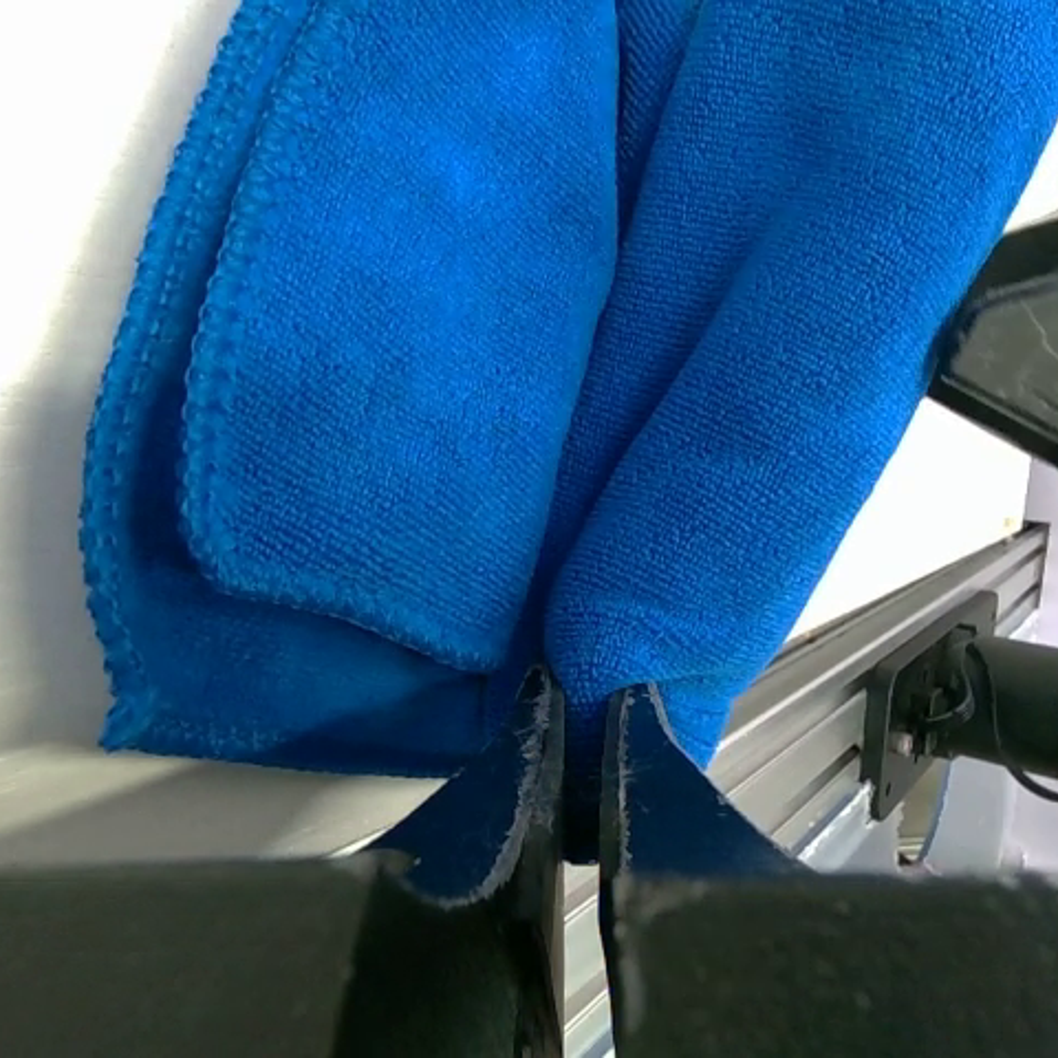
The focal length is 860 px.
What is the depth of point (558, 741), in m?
0.111
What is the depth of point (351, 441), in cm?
11.4
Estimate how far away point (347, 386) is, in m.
0.112
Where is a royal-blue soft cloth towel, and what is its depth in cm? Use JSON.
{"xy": [536, 307], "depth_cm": 13.4}
